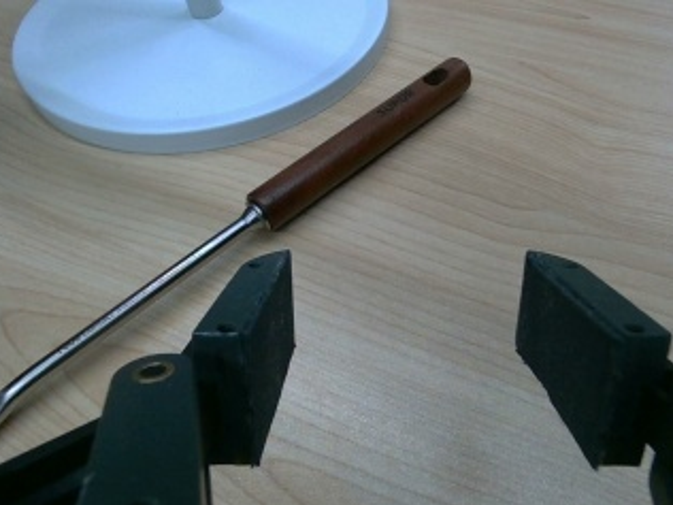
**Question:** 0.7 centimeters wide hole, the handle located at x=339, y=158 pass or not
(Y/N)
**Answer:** N

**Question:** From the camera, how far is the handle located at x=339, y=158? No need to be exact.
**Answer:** Somewhere near 19 centimeters.

